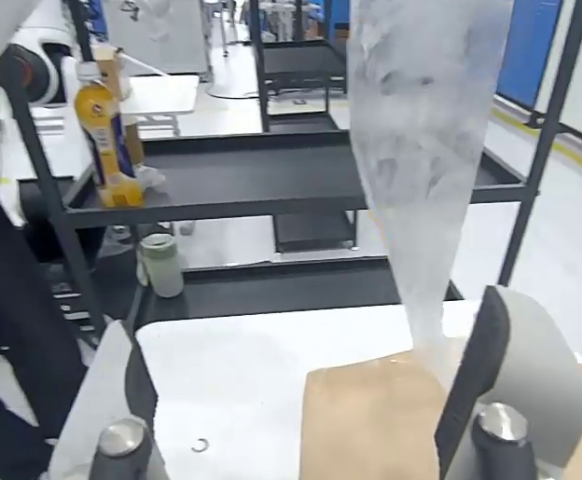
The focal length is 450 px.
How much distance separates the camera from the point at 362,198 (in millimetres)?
733

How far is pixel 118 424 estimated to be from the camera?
0.083m

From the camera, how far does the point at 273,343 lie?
0.592 metres

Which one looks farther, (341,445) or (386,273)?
(386,273)

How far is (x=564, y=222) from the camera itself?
215.1 centimetres

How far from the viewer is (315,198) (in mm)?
713

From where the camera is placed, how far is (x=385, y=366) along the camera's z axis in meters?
0.297

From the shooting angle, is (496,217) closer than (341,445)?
No

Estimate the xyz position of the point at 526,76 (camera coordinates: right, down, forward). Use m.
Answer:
(1.854, -1.280, 3.604)

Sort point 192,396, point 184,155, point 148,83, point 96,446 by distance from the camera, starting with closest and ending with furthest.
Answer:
point 96,446, point 192,396, point 184,155, point 148,83

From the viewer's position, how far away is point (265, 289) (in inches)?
42.95

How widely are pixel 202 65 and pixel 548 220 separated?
2.805 meters

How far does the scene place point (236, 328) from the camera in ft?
2.044

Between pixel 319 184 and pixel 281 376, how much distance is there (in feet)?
1.151

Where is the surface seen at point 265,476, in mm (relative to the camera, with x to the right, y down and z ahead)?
(-29, 237, 418)

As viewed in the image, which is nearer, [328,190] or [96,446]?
[96,446]

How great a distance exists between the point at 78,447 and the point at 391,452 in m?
0.202

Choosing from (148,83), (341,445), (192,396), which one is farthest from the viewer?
(148,83)

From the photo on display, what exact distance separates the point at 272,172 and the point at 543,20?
3.547 m

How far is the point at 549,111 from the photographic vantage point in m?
0.722

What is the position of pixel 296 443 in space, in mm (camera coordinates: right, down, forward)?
(1, 219, 450)

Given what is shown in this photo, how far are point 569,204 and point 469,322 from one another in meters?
2.158

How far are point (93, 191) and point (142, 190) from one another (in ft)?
0.243
